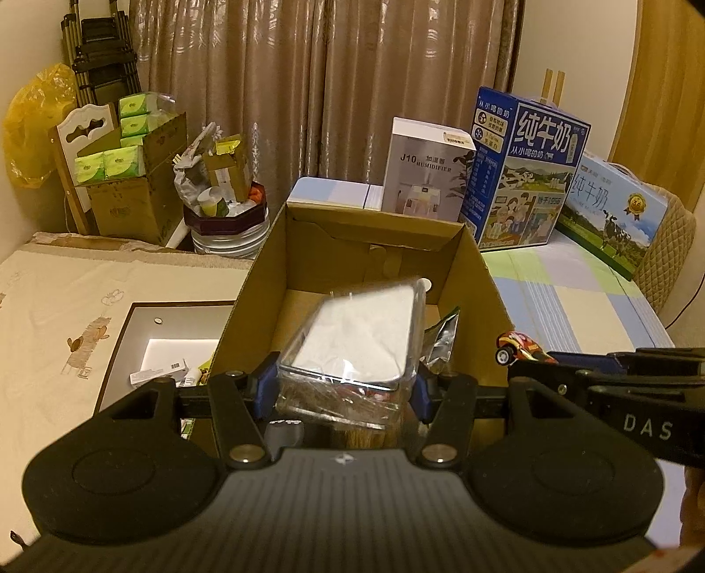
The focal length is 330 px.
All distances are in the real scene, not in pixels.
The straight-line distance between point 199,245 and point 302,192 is 58.0 centimeters.
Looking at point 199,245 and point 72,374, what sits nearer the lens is point 72,374.
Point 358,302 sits 14.8 centimeters from the camera.
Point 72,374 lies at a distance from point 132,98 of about 101.5 centimeters.
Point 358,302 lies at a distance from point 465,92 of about 150.0 centimeters.
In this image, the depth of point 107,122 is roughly 98.3 centimeters.
